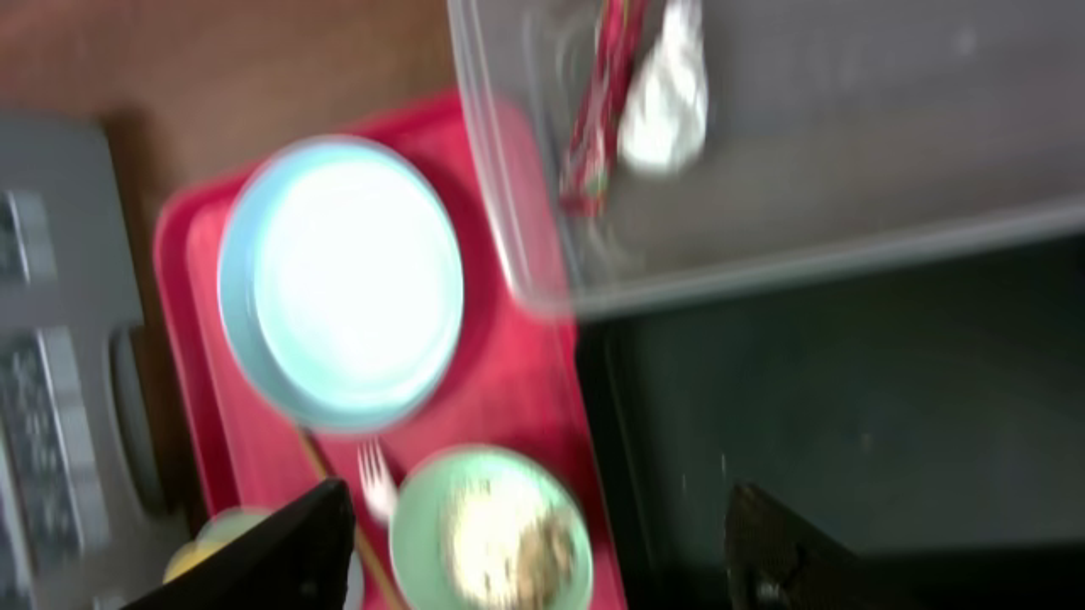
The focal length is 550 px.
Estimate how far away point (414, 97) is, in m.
0.353
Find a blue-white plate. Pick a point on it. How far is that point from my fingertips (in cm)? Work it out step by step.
Where the fingertips would meet: pixel (536, 505), depth ≈ 9.5 cm
Blue-white plate: pixel (341, 270), depth ≈ 36.8 cm
Forward = object depth - fingertip depth = 36.8 - 9.5 = 27.3 cm
Right of the fingertips ≈ -13.1 cm
Down from the fingertips ≈ -5.7 cm
Distance = √(forward² + right² + down²) = √(27.3² + (-13.1)² + (-5.7)²) = 30.8 cm
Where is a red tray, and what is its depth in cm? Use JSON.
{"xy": [506, 399], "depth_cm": 34.2}
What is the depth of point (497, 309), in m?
0.341
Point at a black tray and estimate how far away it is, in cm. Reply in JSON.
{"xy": [875, 395], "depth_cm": 28.2}
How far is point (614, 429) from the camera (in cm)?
31.6
